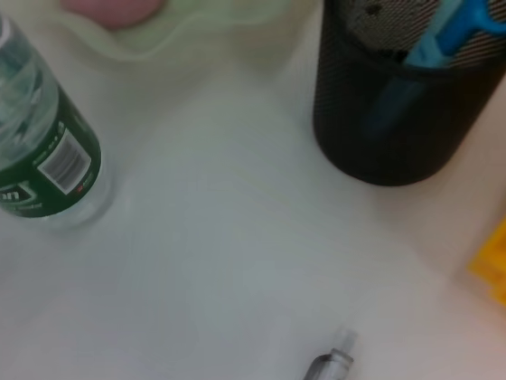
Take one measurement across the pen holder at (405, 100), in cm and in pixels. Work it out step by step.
True span ≈ 7.3 cm
Edge pixels: (317, 84), (487, 101)
Apparent span = √((487 - 317)² + (101 - 84)²) = 171 px
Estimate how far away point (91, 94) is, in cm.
31.6
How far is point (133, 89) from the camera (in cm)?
31.6
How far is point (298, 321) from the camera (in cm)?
26.3
